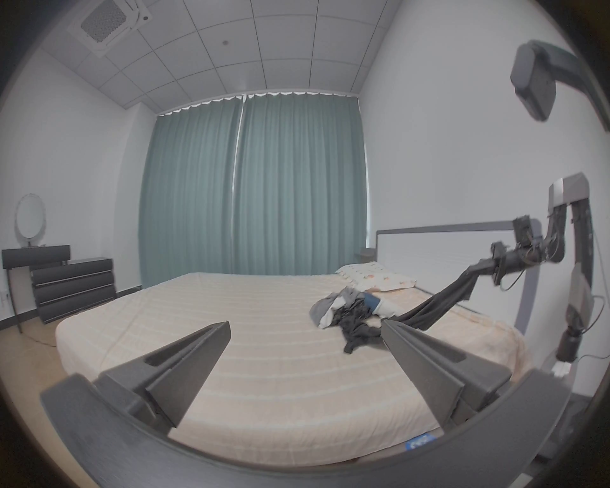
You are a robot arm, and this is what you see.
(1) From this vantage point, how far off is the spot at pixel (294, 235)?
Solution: approximately 1.99 m
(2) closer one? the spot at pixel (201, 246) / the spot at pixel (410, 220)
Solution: the spot at pixel (410, 220)
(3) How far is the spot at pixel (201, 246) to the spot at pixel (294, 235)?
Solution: approximately 1.22 m
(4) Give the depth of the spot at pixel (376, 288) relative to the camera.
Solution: approximately 1.05 m
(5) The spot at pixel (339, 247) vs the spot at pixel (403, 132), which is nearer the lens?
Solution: the spot at pixel (403, 132)
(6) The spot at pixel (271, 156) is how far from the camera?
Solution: approximately 1.93 m
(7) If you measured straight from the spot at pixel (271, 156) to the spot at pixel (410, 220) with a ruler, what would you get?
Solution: approximately 1.74 m
